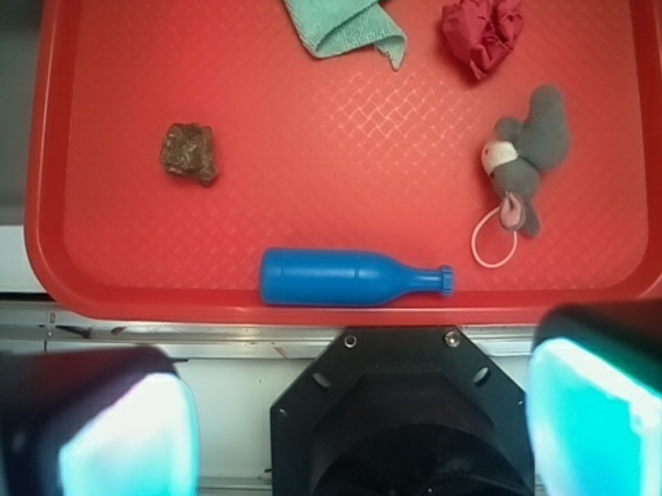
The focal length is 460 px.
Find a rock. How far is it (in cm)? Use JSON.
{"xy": [191, 155], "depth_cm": 26.0}
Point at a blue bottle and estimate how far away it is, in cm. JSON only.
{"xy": [353, 276], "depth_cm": 25.9}
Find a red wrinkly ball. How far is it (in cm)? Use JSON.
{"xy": [483, 32], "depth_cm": 27.0}
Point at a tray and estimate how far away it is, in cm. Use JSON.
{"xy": [359, 101], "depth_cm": 29.5}
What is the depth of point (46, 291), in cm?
28.5
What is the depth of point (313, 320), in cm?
26.9
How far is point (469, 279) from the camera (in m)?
0.286
